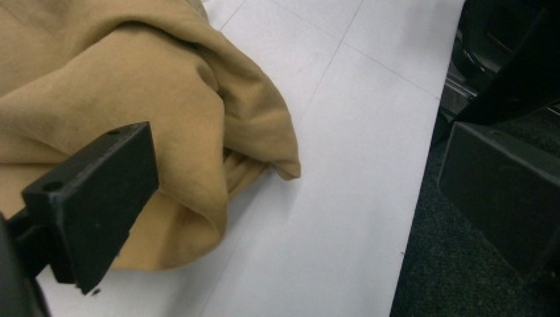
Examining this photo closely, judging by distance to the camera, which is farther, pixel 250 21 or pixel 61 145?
pixel 250 21

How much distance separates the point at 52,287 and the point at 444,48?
375 millimetres

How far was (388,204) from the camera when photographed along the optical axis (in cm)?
21.6

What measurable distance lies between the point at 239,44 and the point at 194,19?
0.12 metres

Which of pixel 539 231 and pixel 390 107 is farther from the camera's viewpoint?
pixel 390 107

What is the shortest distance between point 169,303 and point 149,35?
138 millimetres

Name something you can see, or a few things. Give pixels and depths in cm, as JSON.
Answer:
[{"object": "cloth", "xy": [134, 79], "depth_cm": 10.0}]

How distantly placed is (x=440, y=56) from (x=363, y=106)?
0.399 feet

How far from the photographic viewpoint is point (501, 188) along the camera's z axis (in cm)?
7.0

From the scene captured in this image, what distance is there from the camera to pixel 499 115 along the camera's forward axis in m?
0.39

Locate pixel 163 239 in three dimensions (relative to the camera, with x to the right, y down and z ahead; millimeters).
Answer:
(-54, 37, 131)

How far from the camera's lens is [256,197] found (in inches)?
7.57

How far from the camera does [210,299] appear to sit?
16.4 centimetres

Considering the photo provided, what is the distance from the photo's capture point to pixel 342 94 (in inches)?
9.54

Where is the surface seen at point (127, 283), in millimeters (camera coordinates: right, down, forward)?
(-84, 69, 157)

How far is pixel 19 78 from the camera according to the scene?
0.13 m

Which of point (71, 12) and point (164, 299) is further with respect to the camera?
point (164, 299)

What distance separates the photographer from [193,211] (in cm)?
11.8
